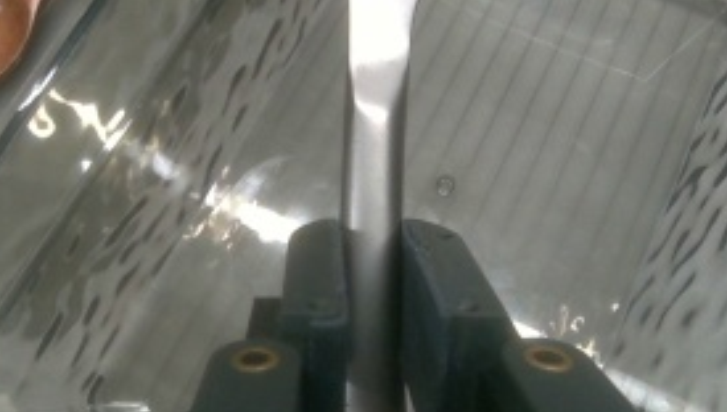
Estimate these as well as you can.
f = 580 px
Give me the difference in range between point (226, 62) and the flat metal utensil handle at (374, 109), the first being farther. Use mm. No need to be exact. Answer in JSON. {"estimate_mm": 75}
Check whether the distance from the camera to point (699, 67) exceeds 100 mm. Answer in JSON. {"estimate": true}
For this image, is the camera closer to point (400, 120) or not, when compared with point (59, 405)? Answer in JSON. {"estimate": true}
Give the 3D distance separating the flat metal utensil handle at (374, 109) and point (59, 405). Use mm. No need to be exact. Answer in JSON. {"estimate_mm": 136}
Estimate, in the real 3D scene, the distance from point (268, 35) to point (226, 62). Use mm. No need to be exact. Answer in JSON. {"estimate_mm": 30}
distance from camera to point (210, 220) in mm? No need to be exact. Answer in JSON. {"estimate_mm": 205}
Need the camera-distance difference: point (656, 93) minus point (268, 35). Use mm. No need to be exact. Answer in JSON. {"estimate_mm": 37}
